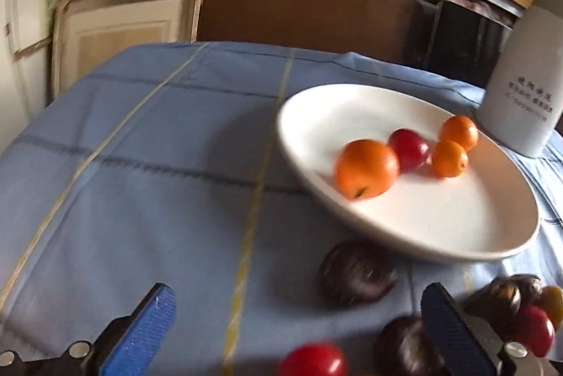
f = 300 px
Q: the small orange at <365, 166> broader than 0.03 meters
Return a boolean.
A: true
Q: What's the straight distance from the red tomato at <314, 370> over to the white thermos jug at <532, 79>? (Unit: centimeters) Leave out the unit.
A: 46.5
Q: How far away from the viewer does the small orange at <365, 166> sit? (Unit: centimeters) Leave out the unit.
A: 19.2
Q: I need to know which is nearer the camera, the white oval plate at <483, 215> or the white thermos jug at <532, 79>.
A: white oval plate
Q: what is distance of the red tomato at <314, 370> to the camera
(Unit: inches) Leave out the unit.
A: 4.5
